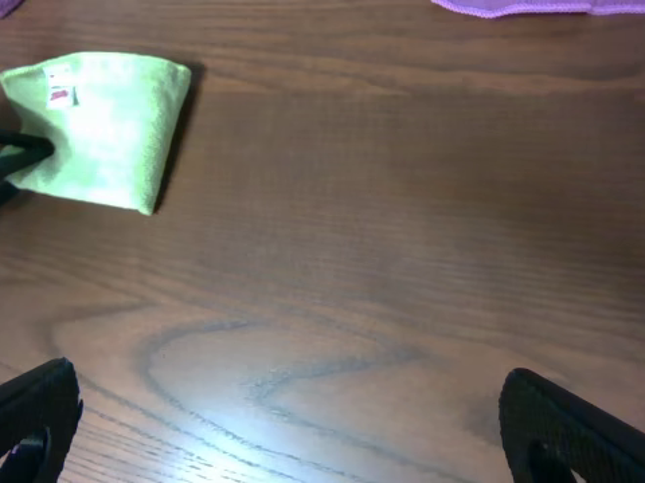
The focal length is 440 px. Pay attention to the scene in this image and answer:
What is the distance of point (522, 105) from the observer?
302 millimetres

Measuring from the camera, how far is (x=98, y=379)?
0.32 meters

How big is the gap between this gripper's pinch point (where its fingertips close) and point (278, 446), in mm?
210

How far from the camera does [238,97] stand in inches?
13.76

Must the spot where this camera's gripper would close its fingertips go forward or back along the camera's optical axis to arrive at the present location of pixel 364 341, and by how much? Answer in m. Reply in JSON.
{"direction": "forward", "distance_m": 0.191}

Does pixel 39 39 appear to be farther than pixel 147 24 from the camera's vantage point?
Yes

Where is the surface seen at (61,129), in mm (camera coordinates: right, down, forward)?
(-212, -91, 335)

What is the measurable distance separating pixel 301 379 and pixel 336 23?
273mm

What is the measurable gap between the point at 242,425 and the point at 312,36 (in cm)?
29.8

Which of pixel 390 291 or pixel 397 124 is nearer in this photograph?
pixel 390 291

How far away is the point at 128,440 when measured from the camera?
300 millimetres

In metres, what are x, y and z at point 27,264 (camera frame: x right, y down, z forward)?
(-0.254, 0.020, 0.353)

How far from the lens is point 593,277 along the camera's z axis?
0.883ft

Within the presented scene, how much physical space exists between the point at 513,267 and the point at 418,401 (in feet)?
0.33

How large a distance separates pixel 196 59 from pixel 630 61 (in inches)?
12.49

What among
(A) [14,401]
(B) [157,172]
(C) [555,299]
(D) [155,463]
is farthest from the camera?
(B) [157,172]

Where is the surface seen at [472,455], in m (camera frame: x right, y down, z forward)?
(0.086, 0.124, 0.259)

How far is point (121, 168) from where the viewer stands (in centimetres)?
32.3

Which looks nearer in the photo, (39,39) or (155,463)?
(155,463)

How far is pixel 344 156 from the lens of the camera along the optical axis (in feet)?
1.05

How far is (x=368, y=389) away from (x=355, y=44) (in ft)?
0.83

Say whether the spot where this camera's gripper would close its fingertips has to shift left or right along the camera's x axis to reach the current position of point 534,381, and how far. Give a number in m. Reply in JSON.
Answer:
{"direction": "right", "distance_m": 0.049}

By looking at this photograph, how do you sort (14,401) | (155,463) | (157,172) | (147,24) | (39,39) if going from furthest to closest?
1. (39,39)
2. (147,24)
3. (157,172)
4. (155,463)
5. (14,401)

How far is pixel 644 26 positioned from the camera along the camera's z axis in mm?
299

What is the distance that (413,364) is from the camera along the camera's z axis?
10.88 inches

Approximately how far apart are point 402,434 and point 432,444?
0.02m

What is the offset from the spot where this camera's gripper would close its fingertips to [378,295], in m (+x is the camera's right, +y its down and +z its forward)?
(0.044, 0.001, 0.196)
